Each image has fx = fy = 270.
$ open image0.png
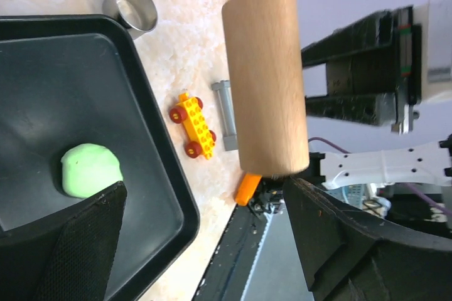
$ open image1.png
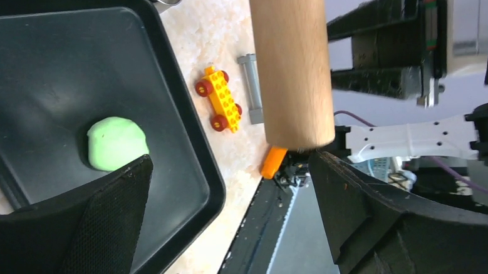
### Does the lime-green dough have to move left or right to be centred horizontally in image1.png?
right

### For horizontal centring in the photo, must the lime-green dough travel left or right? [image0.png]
right

